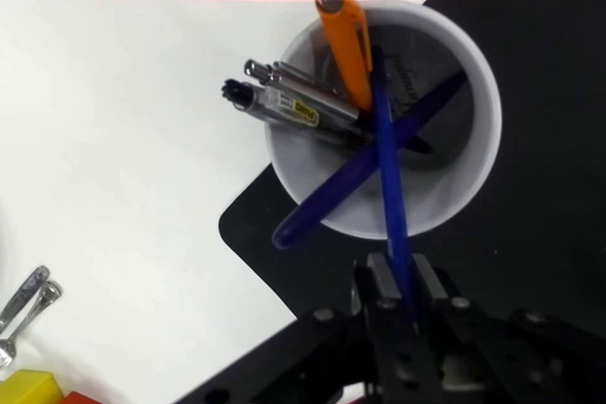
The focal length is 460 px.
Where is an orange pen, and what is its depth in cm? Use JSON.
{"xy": [347, 54], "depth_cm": 15.8}
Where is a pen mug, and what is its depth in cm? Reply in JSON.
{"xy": [488, 121], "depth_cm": 16.2}
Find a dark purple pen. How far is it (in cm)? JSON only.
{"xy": [325, 194], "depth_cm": 18.6}
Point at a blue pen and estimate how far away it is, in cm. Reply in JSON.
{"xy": [391, 173], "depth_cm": 18.1}
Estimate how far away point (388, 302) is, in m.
0.128
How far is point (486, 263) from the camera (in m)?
0.293
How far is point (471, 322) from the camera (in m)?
0.119
